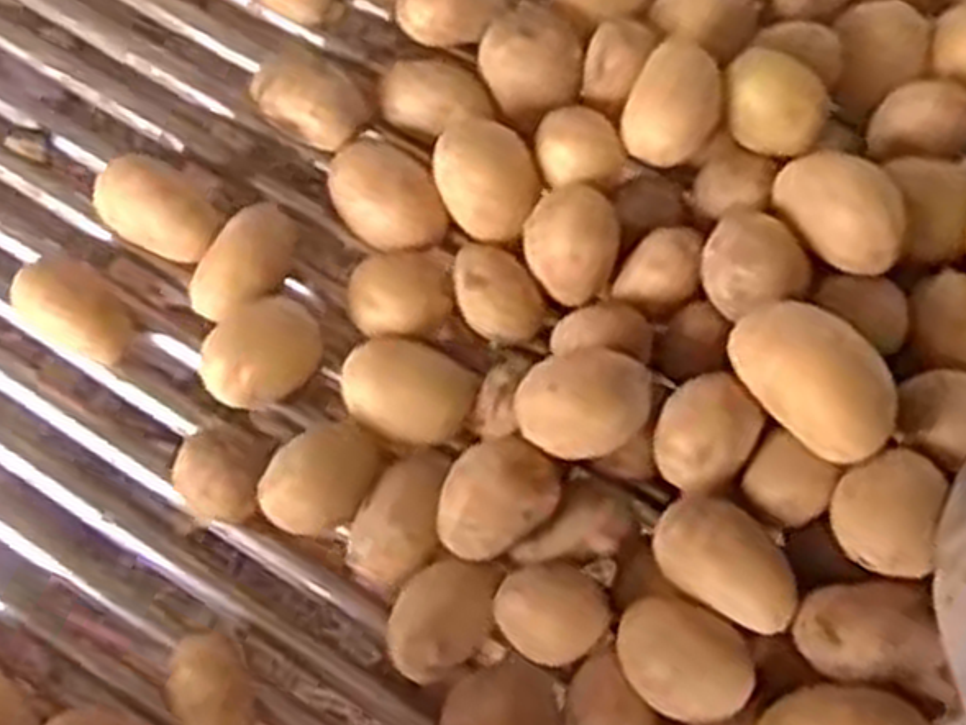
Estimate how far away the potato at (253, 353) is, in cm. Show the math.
Endpoints: (200, 353), (323, 353)
Physical size ≈ 6.1 cm
Apparent size = 323 − 200 = 123 px
Focal length ≈ 1300 px
Depth = focal length × physical size ÷ apparent size = 1300 × 6.1 ÷ 123 = 64.5 cm
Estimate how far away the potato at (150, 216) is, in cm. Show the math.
Endpoints: (97, 175), (212, 240)
Physical size ≈ 6.8 cm
Apparent size = √((212 − 97)² + (240 − 175)²) = 132 px
Depth = focal length × physical size ÷ apparent size = 1300 × 6.8 ÷ 132 = 67.0 cm
